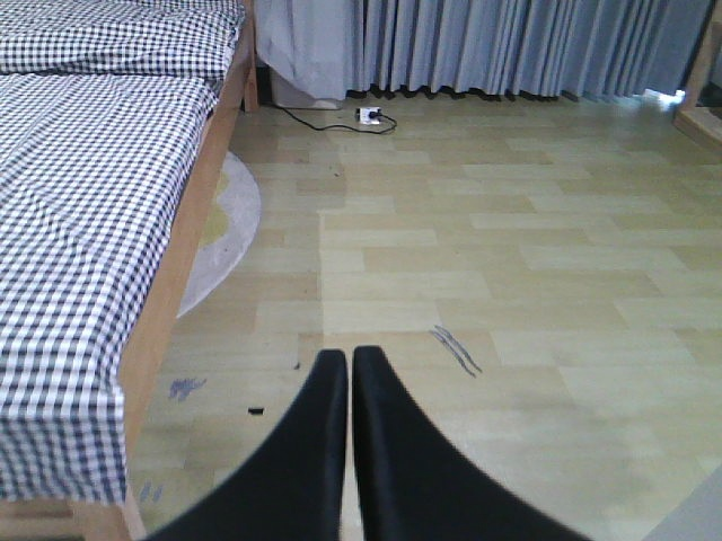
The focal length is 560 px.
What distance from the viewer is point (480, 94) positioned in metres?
3.006

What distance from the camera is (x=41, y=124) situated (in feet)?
4.034

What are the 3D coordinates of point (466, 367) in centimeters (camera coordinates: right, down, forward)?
(28.8, 29.8, 136.9)

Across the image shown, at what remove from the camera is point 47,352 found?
70.7cm

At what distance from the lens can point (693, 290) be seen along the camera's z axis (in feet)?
5.460

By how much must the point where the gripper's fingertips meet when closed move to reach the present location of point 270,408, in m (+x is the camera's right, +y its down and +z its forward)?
(-0.174, 0.329, 1.120)

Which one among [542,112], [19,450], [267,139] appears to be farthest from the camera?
[542,112]

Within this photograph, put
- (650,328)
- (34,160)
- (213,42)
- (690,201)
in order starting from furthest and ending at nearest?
(690,201), (213,42), (650,328), (34,160)

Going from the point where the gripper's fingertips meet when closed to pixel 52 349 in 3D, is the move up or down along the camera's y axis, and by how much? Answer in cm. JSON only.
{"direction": "down", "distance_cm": 10.0}

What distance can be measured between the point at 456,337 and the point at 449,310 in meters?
0.105

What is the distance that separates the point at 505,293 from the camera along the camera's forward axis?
5.292 ft

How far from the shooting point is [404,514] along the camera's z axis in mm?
63

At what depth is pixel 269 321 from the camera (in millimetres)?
1471

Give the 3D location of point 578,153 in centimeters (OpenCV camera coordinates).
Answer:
(98.7, -39.9, 241.5)

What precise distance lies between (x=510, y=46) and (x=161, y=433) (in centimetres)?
239.7

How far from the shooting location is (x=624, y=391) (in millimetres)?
1330

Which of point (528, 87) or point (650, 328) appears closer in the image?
point (650, 328)

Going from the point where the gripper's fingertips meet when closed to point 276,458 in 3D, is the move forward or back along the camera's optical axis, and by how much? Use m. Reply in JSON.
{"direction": "back", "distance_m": 0.043}

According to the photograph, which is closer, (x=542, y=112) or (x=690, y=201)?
(x=690, y=201)

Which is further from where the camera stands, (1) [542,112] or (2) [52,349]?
(1) [542,112]

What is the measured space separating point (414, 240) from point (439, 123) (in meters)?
1.019

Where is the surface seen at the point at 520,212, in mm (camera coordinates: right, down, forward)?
(612, -121, 1991)

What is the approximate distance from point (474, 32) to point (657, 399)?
6.511 ft

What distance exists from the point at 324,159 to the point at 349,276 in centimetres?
77.7

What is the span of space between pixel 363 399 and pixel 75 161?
1.148 meters

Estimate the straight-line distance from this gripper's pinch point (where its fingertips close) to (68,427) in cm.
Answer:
68.6

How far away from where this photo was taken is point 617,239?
73.76 inches
